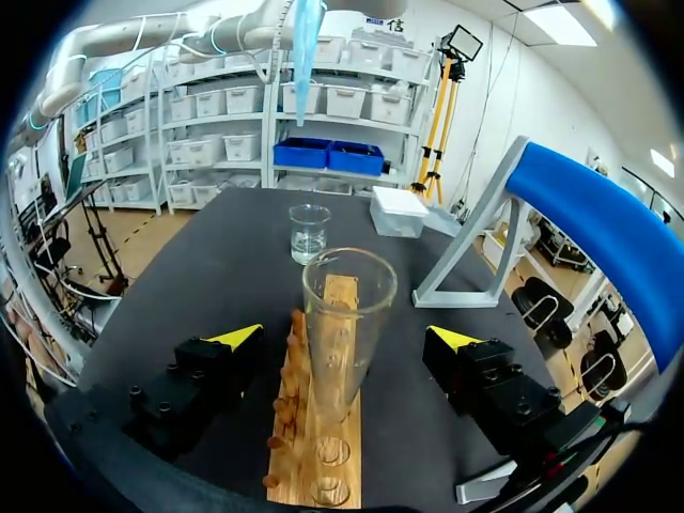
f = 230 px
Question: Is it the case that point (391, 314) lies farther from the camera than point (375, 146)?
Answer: No.

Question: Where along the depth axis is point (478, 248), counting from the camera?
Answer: Around 208.8 centimetres.

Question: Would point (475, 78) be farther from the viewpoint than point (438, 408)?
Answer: Yes.

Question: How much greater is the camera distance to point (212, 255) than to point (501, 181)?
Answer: Around 14.5 centimetres.

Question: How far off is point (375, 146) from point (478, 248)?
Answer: Around 147.3 centimetres.

